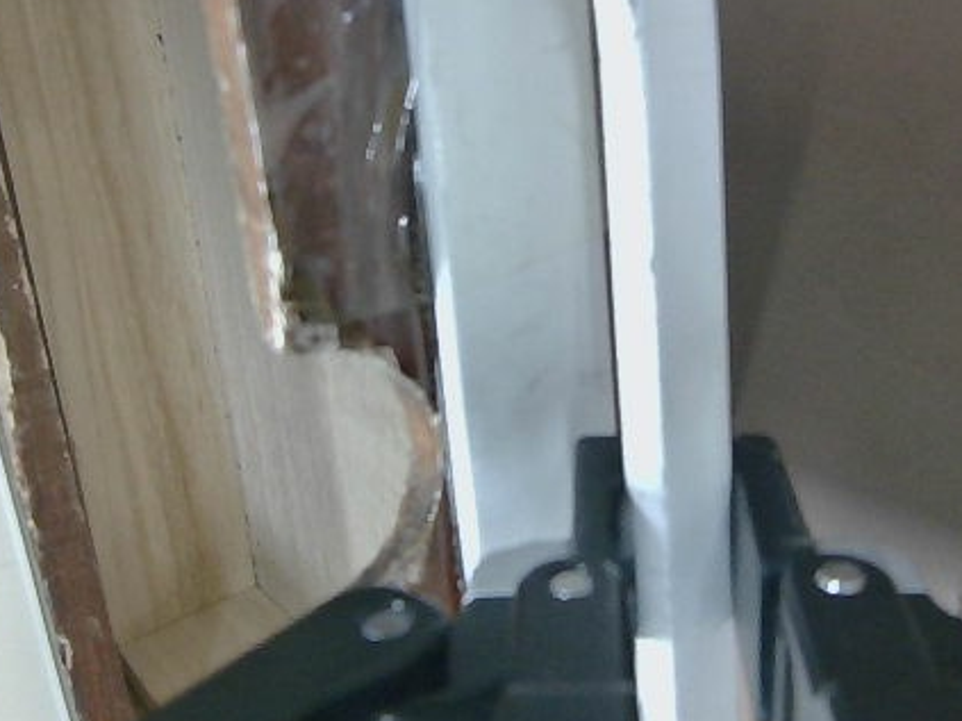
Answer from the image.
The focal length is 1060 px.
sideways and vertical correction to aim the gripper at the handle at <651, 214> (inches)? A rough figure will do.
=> 0 inches to the left and 2 inches up
